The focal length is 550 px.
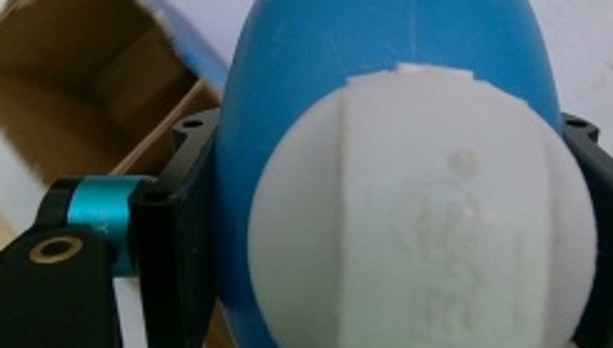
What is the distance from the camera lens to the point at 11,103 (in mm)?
315

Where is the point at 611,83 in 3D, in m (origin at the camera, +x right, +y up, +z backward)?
(0.247, 0.073, -0.422)

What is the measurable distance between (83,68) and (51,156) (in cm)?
12.3

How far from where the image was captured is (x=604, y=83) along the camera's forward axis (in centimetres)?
42.2

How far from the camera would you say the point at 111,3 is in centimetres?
35.5

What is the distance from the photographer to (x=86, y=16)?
0.348 m

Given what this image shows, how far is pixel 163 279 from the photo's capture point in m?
0.077

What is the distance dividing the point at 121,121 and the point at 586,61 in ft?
1.242

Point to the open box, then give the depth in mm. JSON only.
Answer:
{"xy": [68, 81], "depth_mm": 408}

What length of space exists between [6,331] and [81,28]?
0.341 m

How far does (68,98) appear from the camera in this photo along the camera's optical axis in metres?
0.394

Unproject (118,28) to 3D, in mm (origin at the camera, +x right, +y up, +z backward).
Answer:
(-137, 107, -397)

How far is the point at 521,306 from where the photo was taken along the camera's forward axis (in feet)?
0.158

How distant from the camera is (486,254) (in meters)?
0.048

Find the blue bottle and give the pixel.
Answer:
(389,86)

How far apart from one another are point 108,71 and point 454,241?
436 mm
